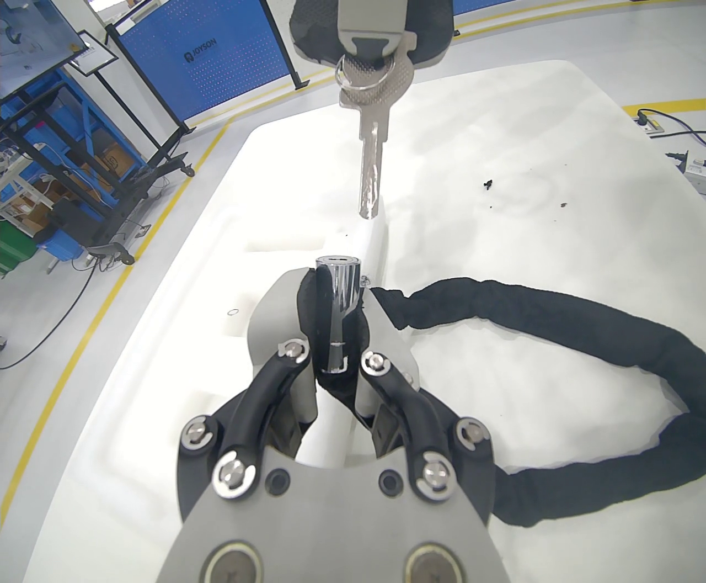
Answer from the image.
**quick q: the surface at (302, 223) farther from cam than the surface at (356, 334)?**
yep

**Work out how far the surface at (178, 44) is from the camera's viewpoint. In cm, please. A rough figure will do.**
238 centimeters

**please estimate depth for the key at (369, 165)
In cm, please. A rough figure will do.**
10 centimeters

